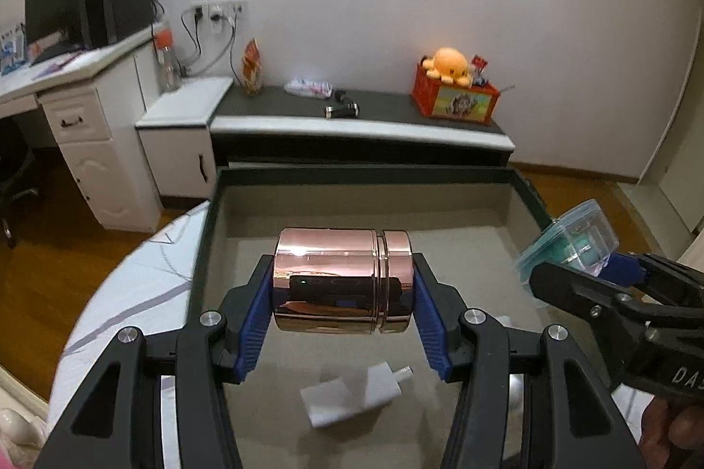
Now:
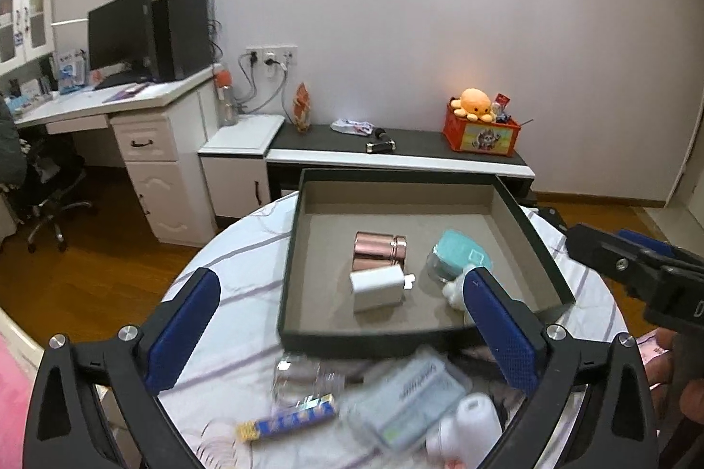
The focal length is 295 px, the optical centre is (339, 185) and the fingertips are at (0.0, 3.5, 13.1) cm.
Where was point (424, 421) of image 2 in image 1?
out of view
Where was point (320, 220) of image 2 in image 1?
[251, 246]
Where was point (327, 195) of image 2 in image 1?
[260, 204]
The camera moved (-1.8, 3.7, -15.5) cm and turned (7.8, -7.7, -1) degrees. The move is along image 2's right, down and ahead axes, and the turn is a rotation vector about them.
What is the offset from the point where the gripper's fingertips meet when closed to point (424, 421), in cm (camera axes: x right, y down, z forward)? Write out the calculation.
Match in image 1: out of view, so can't triangulate
Depth by eye ≈ 15.8 cm
Right of the camera ≈ 6.2 cm
Down from the camera ≈ 17.3 cm
From the fingertips = (right, down, depth) - fingertips = (6.2, 17.3, 15.8) - (0.0, 3.5, 13.1) = (6.2, 13.8, 2.7) cm
Would closing now pinch that exact spot? no
